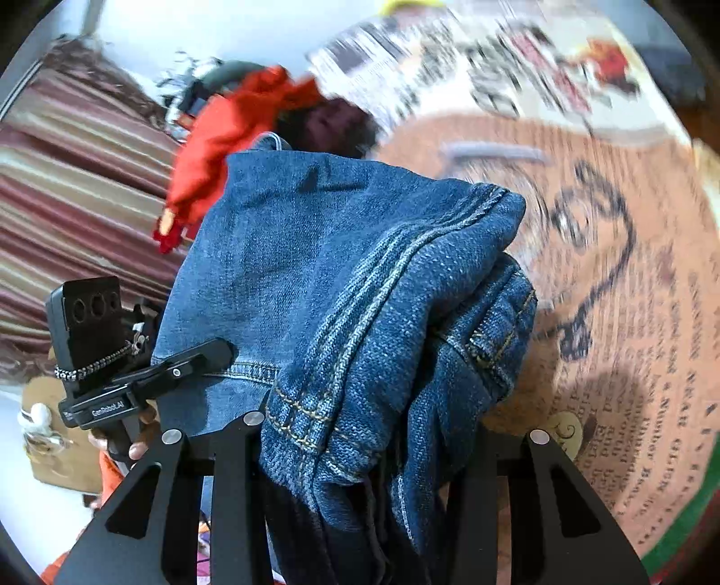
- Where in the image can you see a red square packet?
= Not visible
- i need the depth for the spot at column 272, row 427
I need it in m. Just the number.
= 0.070
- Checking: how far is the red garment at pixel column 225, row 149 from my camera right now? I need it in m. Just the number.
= 0.298
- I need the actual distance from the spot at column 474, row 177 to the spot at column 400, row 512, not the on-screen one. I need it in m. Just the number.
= 0.263
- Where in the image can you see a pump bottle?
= Not in the image
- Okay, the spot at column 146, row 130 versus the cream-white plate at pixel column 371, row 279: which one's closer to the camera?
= Not in the image
